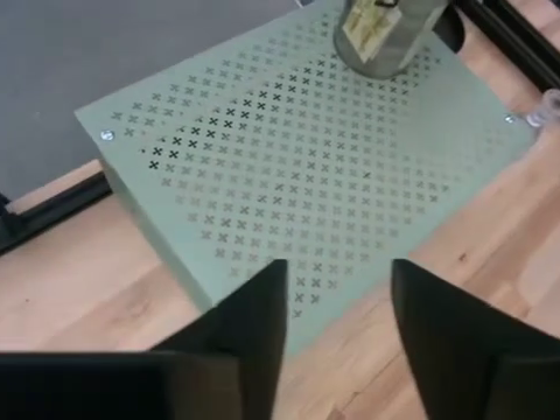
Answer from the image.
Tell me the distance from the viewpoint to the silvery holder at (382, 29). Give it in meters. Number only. 0.279
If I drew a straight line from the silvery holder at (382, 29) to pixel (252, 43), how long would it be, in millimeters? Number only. 109
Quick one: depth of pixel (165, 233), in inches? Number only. 10.3
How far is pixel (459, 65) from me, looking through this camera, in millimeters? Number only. 349
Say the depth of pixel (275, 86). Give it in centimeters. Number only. 31.5
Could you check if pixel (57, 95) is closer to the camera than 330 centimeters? yep
